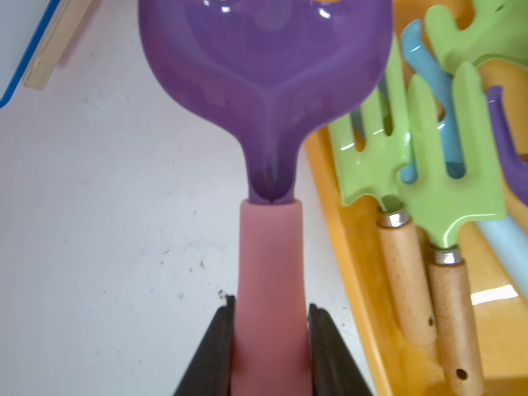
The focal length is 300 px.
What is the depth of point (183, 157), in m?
0.252
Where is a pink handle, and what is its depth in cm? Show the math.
Position in the image: (272, 377)
Edges: (235, 314), (306, 314)
Apparent size = 306 - 235 = 71 px
Real size ≈ 1.8 cm
Depth = focal length · real size / apparent size = 300 · 1.8 / 71 = 7.6 cm
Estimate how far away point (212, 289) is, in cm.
25.1
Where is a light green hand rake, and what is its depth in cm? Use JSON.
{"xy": [367, 170], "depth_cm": 17.2}
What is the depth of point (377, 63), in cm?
8.3
